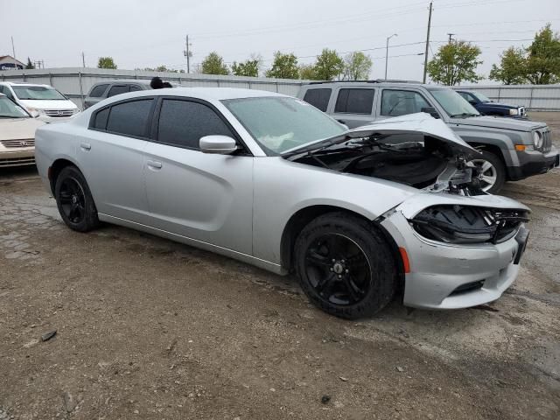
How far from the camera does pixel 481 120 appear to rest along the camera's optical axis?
7.03 meters

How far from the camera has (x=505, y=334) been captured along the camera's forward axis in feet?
9.60

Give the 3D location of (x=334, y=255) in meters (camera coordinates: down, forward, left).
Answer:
(0.32, 3.02, -0.38)

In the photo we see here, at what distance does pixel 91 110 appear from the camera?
15.6 feet

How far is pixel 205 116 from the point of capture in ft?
12.3

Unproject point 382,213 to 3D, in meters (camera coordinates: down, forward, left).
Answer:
(0.02, 2.75, -0.64)

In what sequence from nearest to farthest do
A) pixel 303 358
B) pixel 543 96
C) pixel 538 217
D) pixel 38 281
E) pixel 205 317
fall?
pixel 303 358 → pixel 205 317 → pixel 38 281 → pixel 538 217 → pixel 543 96

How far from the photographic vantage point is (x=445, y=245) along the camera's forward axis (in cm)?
267

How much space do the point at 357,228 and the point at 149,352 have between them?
152cm

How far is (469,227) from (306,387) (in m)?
1.40

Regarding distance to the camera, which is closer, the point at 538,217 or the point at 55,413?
the point at 55,413

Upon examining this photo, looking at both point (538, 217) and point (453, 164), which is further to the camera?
point (538, 217)

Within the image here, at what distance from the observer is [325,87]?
328 inches

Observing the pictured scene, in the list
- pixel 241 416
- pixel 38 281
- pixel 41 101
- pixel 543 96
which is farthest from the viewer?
pixel 543 96

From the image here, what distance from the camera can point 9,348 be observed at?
2744mm

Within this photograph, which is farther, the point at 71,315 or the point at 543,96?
the point at 543,96

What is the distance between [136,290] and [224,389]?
4.86 ft

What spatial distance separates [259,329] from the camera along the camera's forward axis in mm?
2963

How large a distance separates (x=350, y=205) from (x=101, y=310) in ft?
6.44

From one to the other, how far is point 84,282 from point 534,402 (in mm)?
3301

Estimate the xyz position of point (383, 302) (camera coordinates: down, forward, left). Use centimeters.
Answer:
(60, 286, -68)

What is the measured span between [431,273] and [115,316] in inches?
86.0

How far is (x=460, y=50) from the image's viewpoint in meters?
51.2
